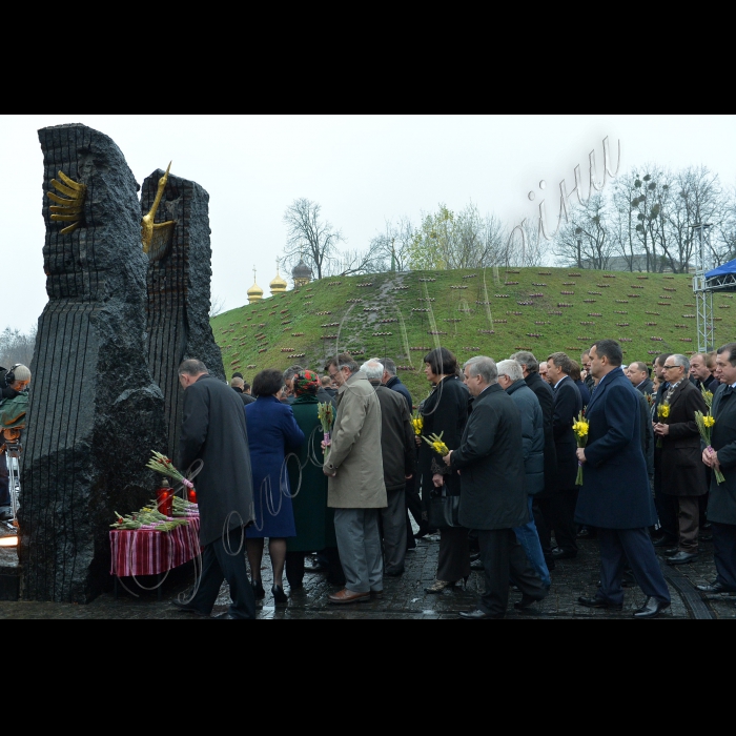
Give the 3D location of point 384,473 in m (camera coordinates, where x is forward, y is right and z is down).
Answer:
(6.59, 0.15, 0.96)

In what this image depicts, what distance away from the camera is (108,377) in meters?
6.39

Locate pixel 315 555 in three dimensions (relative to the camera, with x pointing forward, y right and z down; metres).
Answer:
(7.70, -0.55, 1.99)

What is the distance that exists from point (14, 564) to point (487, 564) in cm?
402

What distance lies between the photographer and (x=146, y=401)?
677cm

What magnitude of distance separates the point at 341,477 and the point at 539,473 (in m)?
1.78

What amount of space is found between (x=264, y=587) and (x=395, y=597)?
1300 mm

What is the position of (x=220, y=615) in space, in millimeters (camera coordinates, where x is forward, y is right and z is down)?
(5512, -1120, 1878)

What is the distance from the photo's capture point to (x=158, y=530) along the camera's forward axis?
20.0 ft

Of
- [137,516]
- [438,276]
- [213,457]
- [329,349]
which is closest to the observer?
[213,457]

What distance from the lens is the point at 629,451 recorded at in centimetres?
536

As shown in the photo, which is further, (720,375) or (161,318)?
(161,318)

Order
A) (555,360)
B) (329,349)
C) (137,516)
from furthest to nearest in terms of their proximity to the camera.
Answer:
(329,349)
(555,360)
(137,516)

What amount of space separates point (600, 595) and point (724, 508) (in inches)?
48.2

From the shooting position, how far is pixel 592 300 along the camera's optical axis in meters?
35.2

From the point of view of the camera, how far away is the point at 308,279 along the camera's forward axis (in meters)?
45.3

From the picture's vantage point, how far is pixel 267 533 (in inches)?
234

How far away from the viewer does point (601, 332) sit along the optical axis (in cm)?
3147

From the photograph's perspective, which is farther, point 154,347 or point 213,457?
point 154,347

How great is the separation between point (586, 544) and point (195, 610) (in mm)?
4506

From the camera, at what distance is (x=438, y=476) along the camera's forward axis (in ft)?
19.1

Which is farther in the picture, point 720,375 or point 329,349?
point 329,349

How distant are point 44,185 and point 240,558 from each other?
3924 mm
